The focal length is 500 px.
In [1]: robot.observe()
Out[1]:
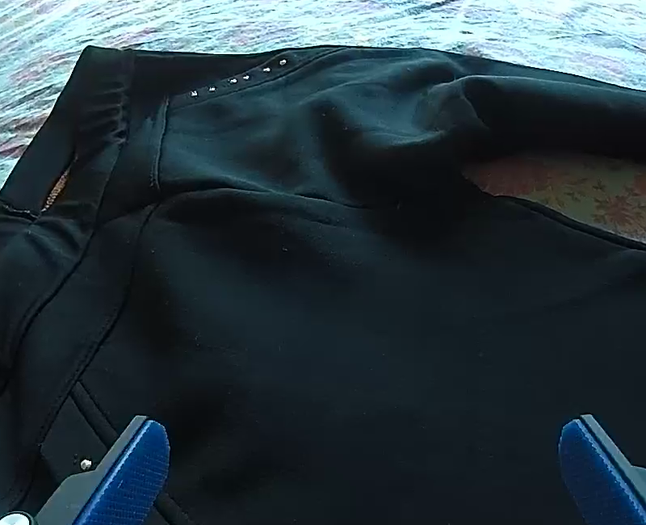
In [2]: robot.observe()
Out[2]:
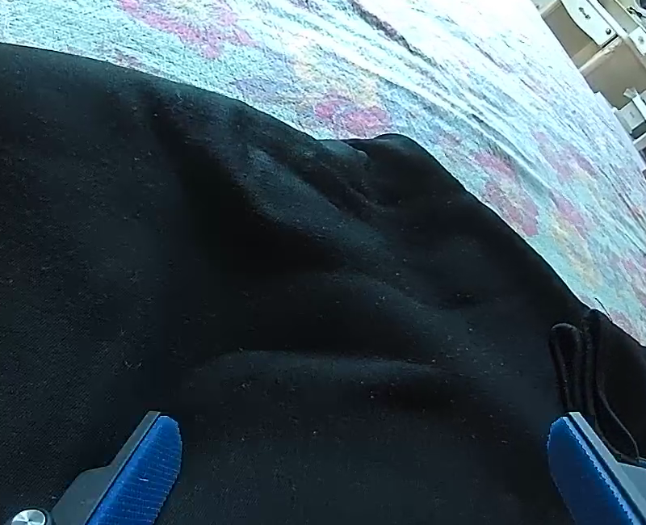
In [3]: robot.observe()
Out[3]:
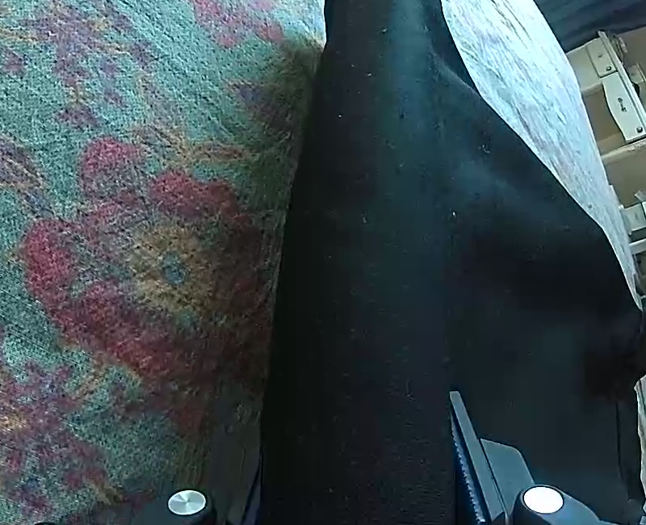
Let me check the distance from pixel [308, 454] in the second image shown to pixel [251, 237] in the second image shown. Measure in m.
0.060
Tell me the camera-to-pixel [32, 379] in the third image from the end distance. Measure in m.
0.206
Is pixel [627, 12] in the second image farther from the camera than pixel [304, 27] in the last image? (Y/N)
Y
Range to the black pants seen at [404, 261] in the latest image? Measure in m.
0.112
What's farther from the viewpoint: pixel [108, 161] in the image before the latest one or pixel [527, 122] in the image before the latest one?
pixel [527, 122] in the image before the latest one
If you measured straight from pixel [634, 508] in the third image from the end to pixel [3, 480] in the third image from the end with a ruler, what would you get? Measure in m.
0.230
